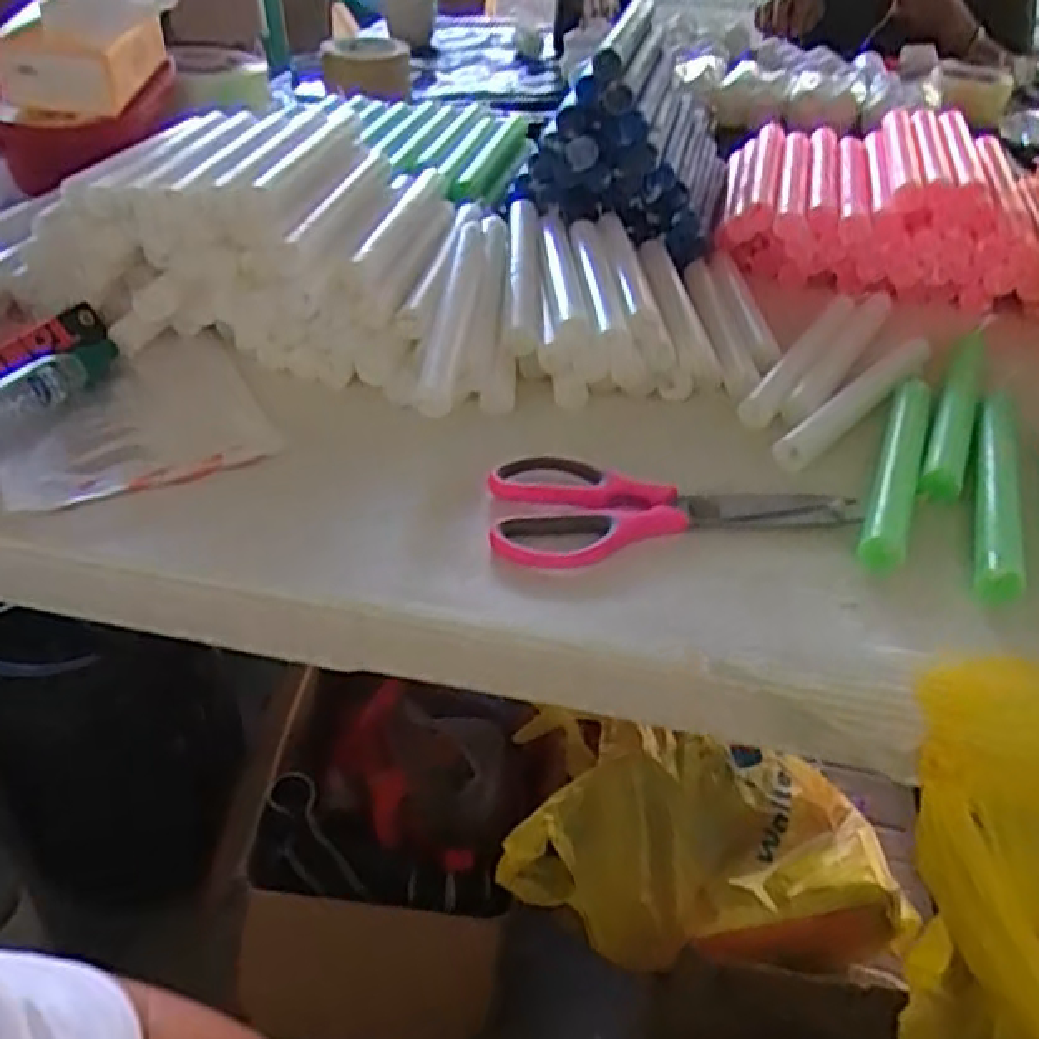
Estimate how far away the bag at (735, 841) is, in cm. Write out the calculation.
Endpoints: (504, 840), (920, 921)
Actual size ≈ 36.5 cm
Size in the image = √((920 − 504)² + (921 − 840)²) = 424 px
Focal length ≈ 950 px
Depth = focal length × actual size ÷ size in the image = 950 × 36.5 ÷ 424 = 81.8 cm
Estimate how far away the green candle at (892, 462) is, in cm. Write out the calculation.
Endpoints: (912, 378), (878, 569)
Actual size ≈ 11.5 cm
Size in the image = √((912 − 878)² + (569 − 378)²) = 194 px
Depth = focal length × actual size ÷ size in the image = 950 × 11.5 ÷ 194 = 56.3 cm
